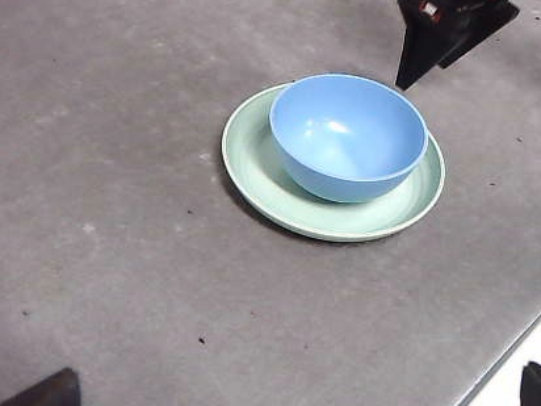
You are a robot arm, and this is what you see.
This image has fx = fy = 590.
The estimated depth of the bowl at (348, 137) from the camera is 56 cm.
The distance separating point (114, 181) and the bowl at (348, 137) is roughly 21 cm.
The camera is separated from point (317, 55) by 67 cm.
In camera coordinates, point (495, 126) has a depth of 62 cm.
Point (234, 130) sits 54 cm from the camera.
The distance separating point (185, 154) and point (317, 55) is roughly 22 cm.
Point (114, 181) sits 52 cm from the camera.
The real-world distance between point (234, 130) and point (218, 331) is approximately 20 cm.
